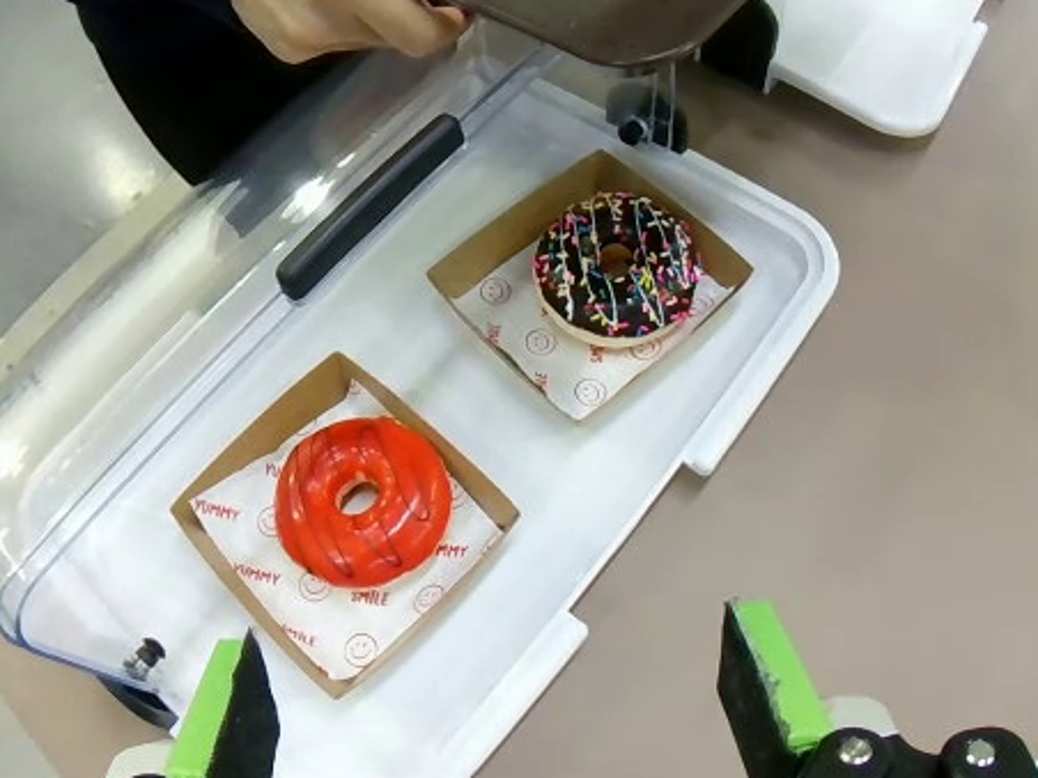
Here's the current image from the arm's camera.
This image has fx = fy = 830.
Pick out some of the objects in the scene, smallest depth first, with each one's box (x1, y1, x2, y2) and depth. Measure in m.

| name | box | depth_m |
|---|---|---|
| red frosted donut | [276, 418, 452, 588] | 0.402 |
| chocolate sprinkle donut | [533, 193, 698, 344] | 0.454 |
| brown cardboard tray | [172, 353, 519, 698] | 0.457 |

